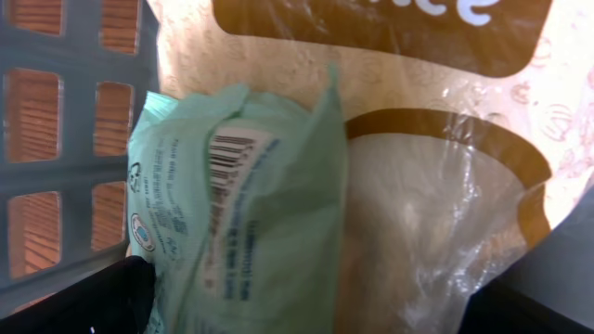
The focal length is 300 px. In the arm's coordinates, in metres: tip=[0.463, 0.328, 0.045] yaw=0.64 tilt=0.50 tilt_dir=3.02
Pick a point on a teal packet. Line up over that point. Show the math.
Teal packet: at (238, 162)
Spot straight below the gripper: (295, 274)
Offset right in the picture ≈ -0.006 m
Offset up in the picture ≈ 0.038 m
Picture right, in the arm's axes = (cos(yaw), sin(yaw)) = (cos(0.64), sin(0.64)) = (0.802, 0.597)
Picture up, in the arm's axes = (-sin(yaw), cos(yaw)) = (-0.597, 0.802)
Move = offset right × picture right + offset up × picture up = -0.006 × (0.802, 0.597) + 0.038 × (-0.597, 0.802) = (-0.027, 0.027) m
Goal = tip + move = (0.463, 0.328) + (-0.027, 0.027) = (0.436, 0.355) m
Length of the move = √((-0.027)² + 0.027²) = 0.038 m
Lined up before moving (within 0.02 m)? 0.038 ≥ 0.02, so no
